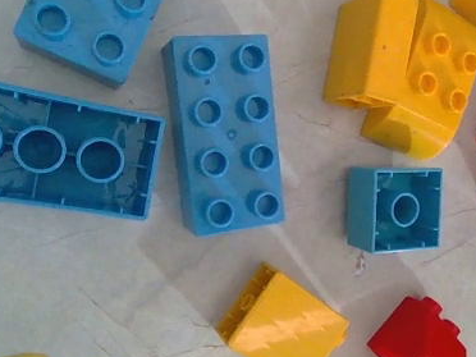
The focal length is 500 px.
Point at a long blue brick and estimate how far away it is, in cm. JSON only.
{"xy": [224, 129], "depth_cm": 16.2}
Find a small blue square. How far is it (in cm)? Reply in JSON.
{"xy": [393, 209], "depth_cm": 18.9}
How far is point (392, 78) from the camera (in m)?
0.17
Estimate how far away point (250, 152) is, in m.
0.16
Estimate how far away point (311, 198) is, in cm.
19.9
